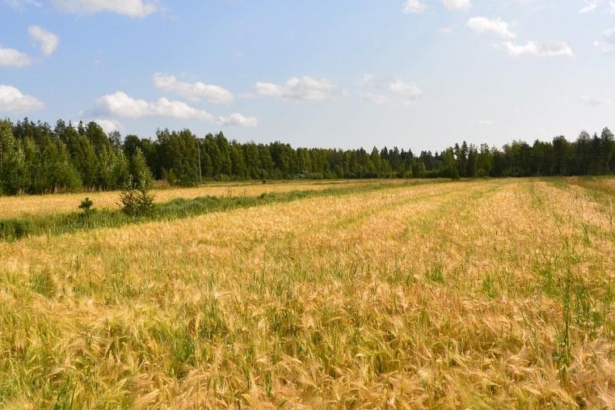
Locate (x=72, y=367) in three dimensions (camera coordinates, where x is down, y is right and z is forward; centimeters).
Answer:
(114, -165, 247)

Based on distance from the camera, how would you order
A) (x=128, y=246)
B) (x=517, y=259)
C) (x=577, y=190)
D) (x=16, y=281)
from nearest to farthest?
(x=16, y=281), (x=517, y=259), (x=128, y=246), (x=577, y=190)

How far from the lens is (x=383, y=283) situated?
14.2 ft

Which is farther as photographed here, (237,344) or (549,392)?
(237,344)

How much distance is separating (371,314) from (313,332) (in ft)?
2.04

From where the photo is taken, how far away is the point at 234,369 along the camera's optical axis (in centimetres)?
268

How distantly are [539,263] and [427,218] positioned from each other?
848 cm

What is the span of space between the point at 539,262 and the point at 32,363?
6.39m

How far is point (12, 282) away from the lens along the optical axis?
4.77 m

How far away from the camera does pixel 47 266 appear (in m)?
5.82

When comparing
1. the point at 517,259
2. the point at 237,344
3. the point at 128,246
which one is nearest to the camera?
the point at 237,344

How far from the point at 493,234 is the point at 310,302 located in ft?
22.4

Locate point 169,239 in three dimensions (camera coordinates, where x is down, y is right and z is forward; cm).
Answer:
(100, -395, 1018)

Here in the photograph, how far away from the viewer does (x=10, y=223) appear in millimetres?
12979

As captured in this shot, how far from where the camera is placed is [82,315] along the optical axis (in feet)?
11.4

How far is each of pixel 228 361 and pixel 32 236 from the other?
11058mm

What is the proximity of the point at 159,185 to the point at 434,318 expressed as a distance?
65.8 metres

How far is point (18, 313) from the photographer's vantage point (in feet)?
11.3

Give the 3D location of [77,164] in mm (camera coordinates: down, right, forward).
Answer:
(-7255, -41404, 64005)

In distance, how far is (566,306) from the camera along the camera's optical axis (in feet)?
11.4

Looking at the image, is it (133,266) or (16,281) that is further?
(133,266)

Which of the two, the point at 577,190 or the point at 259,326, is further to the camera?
the point at 577,190

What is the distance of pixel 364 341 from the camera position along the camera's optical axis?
3.04 m
